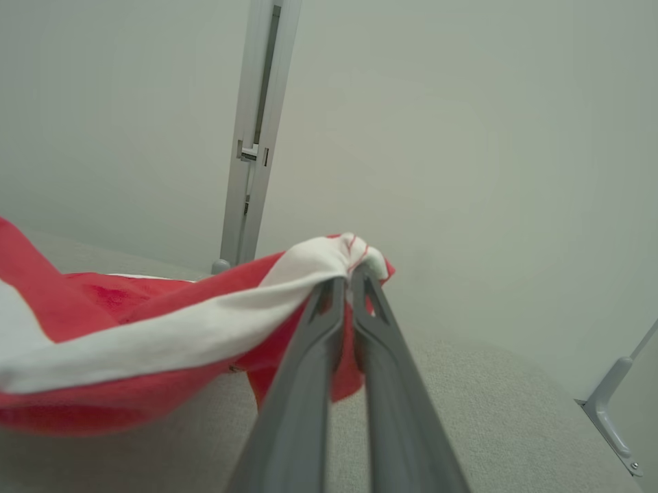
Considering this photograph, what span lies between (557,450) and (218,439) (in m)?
0.320

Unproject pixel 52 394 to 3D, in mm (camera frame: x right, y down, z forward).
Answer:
(-85, 45, 102)

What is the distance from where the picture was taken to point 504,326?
77.1cm

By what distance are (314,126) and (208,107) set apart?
203mm

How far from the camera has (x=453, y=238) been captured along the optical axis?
70.1 centimetres

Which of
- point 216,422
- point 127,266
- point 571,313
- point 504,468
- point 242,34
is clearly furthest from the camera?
point 571,313

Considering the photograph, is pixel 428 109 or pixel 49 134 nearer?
pixel 428 109

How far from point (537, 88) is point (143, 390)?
72.4 centimetres

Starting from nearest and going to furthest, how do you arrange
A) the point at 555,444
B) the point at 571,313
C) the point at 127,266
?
the point at 555,444 < the point at 127,266 < the point at 571,313

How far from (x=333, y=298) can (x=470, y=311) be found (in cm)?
75.8

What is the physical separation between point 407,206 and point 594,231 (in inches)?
15.43

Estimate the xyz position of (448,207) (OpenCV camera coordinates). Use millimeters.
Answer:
(242, -79, 677)

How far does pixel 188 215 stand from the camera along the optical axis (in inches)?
28.30

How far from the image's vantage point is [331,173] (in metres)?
0.669

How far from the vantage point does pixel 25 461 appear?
0.200 m

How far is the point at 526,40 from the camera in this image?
0.559 meters

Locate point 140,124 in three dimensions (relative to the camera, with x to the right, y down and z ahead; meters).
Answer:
(-0.363, -0.237, 0.656)

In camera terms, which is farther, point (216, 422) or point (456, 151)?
point (456, 151)

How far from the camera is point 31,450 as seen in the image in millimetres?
206

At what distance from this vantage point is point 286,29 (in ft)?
1.904

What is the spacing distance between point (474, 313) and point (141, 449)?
70.7cm

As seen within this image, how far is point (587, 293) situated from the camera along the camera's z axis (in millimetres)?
727
